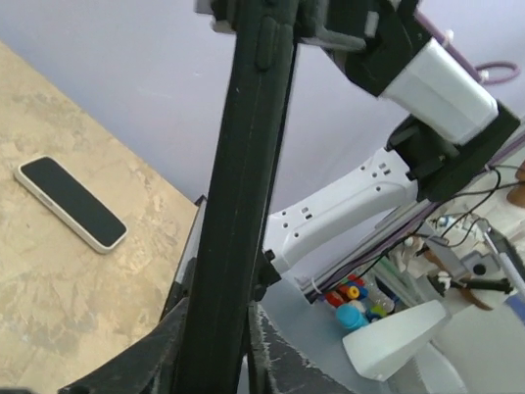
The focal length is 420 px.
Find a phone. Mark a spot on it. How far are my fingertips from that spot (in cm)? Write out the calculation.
Where the fingertips would meet: at (221, 308), depth ≈ 14.8 cm
Phone: at (43, 175), depth ≈ 53.5 cm
Forward = object depth − fingertip depth = 53.5 − 14.8 = 38.7 cm
Right of the fingertips ≈ -24.9 cm
Down from the fingertips ≈ -10.5 cm
Total distance = √(forward² + right² + down²) = √(38.7² + (-24.9)² + (-10.5)²) = 47.2 cm
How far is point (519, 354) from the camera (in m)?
2.47
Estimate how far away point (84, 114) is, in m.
0.72
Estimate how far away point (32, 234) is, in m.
0.48
